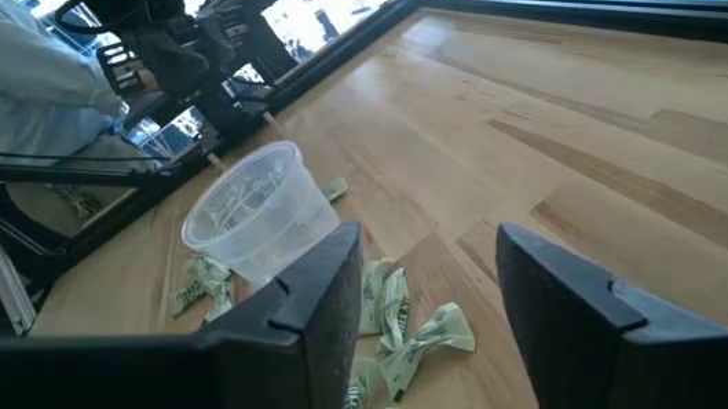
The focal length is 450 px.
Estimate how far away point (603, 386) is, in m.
0.062
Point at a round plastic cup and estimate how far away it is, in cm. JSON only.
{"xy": [262, 215], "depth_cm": 28.1}
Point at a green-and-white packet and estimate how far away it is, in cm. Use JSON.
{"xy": [445, 331], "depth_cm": 24.0}
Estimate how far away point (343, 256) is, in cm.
8.5
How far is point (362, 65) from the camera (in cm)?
67.2
